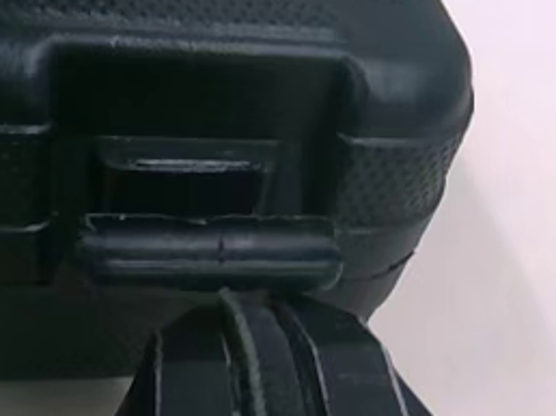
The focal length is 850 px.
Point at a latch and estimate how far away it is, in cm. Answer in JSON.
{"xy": [212, 242], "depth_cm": 8.8}
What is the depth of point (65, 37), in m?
0.080
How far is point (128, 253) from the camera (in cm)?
8.6
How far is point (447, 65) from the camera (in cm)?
9.5
